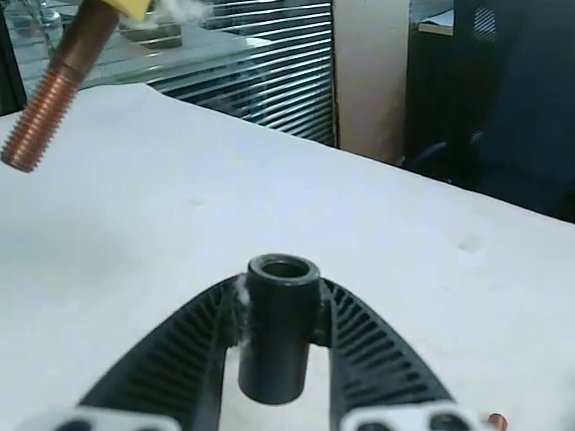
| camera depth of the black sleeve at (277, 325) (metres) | 0.118 |
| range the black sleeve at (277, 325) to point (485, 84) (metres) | 0.554 |
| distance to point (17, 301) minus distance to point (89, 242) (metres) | -0.063 |
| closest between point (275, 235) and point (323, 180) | point (275, 235) |
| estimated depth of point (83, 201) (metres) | 0.445 |
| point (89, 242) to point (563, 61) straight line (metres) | 0.469 |
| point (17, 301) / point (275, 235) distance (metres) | 0.201 |
